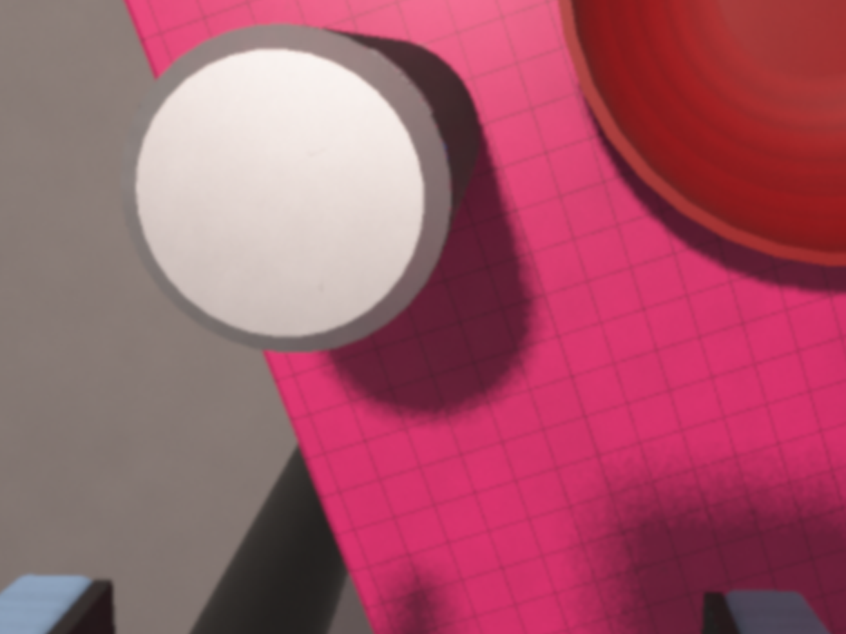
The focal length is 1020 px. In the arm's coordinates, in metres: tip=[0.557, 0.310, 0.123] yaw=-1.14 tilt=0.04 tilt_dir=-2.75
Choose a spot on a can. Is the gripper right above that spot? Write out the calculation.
Can: at (297, 181)
Spot straight below the gripper: (480, 251)
Gap right in the picture: about -0.023 m
Gap up in the picture: about 0.036 m
Picture right, in the arm's axes = (cos(yaw), sin(yaw)) = (cos(-1.14), sin(-1.14)) = (0.418, -0.909)
Picture up, in the arm's axes = (-sin(yaw), cos(yaw)) = (0.909, 0.418)
Move = gap right * picture right + gap up * picture up = -0.023 * (0.418, -0.909) + 0.036 * (0.909, 0.418) = (0.023, 0.036) m
New position = tip + move = (0.557, 0.310) + (0.023, 0.036) = (0.580, 0.346) m
Distance to move = sqrt(0.023^2 + 0.036^2) = 0.043 m
Lined up (within 0.02 m)? 0.043 >= 0.02, so no
